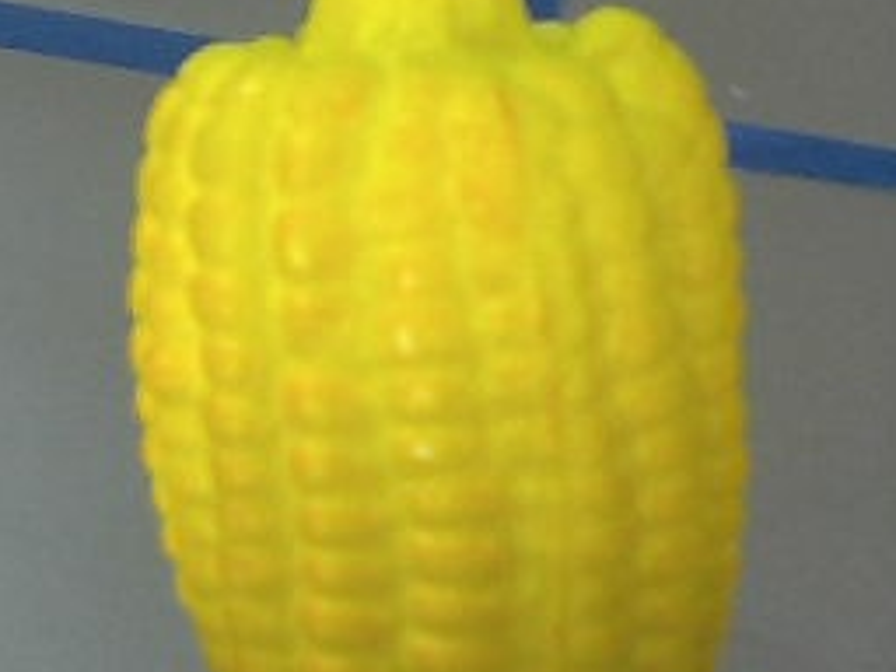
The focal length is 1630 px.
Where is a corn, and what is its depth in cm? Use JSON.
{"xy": [435, 292], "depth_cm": 11.1}
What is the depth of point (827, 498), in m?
0.343
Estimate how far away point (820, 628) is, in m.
0.344
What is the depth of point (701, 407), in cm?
12.0
